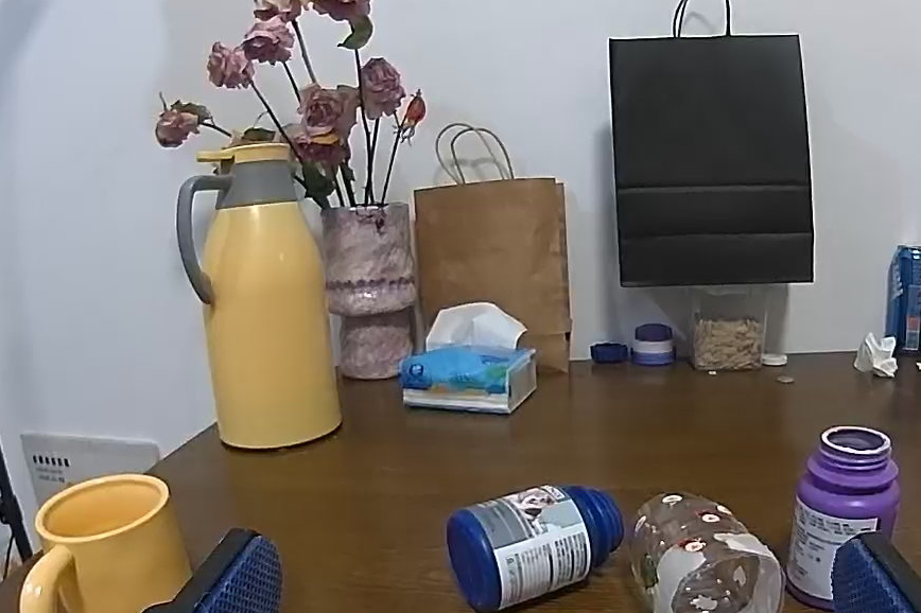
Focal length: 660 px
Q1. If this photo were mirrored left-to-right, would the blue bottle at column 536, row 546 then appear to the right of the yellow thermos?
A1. no

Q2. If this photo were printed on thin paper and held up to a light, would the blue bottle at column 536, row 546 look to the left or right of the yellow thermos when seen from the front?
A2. right

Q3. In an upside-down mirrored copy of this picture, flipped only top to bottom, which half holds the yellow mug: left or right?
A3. left

